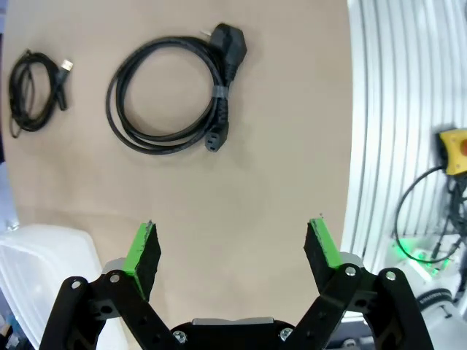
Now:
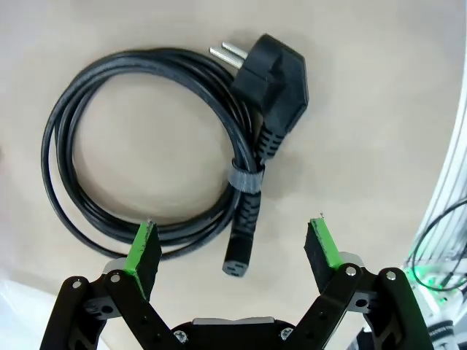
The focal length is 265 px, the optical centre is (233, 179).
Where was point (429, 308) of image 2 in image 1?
[421, 277]
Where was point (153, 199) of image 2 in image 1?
[169, 120]
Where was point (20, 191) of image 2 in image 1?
[78, 128]
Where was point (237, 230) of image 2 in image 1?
[216, 124]
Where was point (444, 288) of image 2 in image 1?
[435, 259]
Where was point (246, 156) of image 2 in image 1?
[218, 77]
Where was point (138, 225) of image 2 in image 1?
[157, 138]
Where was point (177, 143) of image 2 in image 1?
[185, 83]
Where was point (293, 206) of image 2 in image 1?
[251, 119]
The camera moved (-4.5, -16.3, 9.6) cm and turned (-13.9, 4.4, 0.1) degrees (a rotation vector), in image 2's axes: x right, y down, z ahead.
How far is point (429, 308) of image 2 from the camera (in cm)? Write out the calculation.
Same point in image 1: (421, 277)
Lens distortion: too large to triangulate
Estimated depth ~ 36.7 cm
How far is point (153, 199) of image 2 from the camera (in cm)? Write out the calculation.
Same point in image 1: (169, 120)
Lens distortion: small
With the camera's turn undone = (169, 120) rotated by (13.9, -4.4, -0.1) degrees = (140, 45)
Parallax in y = 45 - 199 = -154 px
Pixels from centre = 45 - 179 = -134 px
Depth = (focal length * move down - pixels from centre * move ahead) / parallax = (265 * (-16.3) - (-134) * 9.6) / (-154) = (-4319.5 - (-1286.4)) / (-154) = -3033.1 / (-154) = 19.7 cm
